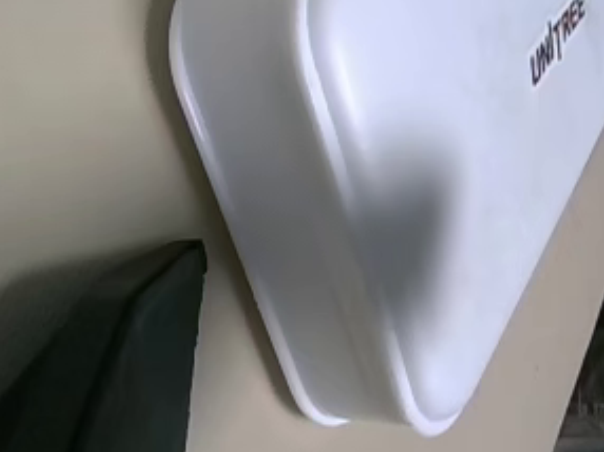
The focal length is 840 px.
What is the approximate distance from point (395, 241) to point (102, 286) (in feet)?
0.15

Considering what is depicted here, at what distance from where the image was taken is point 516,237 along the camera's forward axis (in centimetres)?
17.3

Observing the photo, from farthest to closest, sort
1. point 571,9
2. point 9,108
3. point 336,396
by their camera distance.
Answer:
1. point 571,9
2. point 336,396
3. point 9,108

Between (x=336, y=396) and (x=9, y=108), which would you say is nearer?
(x=9, y=108)

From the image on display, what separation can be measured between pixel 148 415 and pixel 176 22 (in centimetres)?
5.9

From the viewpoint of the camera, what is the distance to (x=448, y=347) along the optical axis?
14.4 cm

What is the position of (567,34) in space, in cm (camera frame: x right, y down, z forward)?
(6.8, -4.9, 20.8)

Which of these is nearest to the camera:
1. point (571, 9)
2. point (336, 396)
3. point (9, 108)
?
point (9, 108)

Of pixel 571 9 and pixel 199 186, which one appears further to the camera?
pixel 571 9

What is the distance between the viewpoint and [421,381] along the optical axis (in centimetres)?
13.7

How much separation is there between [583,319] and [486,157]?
0.19 metres

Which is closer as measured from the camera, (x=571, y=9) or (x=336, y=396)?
(x=336, y=396)

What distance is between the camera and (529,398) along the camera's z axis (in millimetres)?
266

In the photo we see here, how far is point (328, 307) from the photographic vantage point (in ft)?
0.44

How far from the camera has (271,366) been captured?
5.91 inches

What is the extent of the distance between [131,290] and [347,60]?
4.4 centimetres

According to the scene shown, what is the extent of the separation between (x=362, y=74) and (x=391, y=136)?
0.039 ft

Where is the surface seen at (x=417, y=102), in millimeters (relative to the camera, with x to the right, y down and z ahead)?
(19, -20, 136)

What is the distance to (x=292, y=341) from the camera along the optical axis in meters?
0.14

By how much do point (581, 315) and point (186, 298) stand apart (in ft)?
0.81

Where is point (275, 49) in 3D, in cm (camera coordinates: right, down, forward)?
(-0.3, -2.4, 11.7)

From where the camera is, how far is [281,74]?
0.12 meters

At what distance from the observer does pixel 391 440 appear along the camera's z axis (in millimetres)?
186
